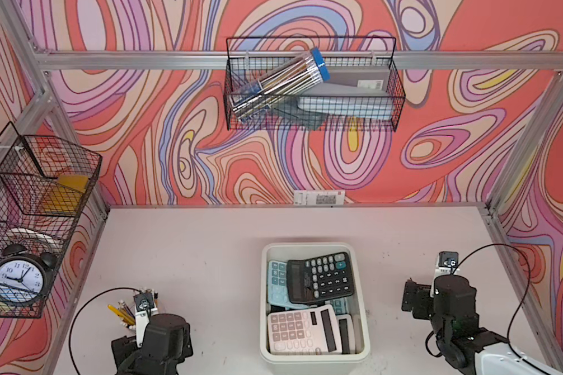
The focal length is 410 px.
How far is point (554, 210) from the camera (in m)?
0.99
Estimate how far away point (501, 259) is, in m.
1.12
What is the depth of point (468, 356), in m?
0.64
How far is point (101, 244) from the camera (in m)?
1.16
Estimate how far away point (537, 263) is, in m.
1.06
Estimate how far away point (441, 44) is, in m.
0.92
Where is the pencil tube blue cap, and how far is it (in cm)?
(309, 69), 79.1 cm
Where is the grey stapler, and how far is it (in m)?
(357, 100), 0.898 m
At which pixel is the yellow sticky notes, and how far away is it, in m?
(65, 196), 0.799 m
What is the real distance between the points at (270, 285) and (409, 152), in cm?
56.1
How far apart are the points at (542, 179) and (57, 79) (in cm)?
121.4
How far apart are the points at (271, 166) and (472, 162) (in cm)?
57.2
